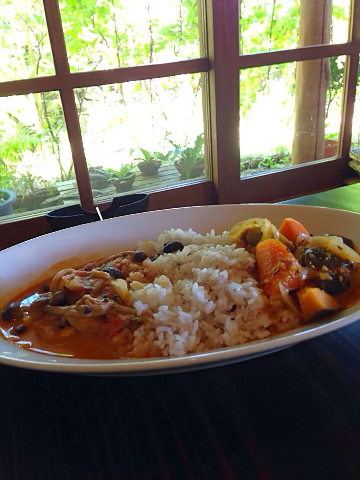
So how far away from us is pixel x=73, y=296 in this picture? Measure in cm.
approx. 57.1 cm
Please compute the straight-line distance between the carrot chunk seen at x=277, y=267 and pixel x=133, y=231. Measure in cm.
approx. 18.9 cm
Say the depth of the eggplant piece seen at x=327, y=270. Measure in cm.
approx. 53.1 cm
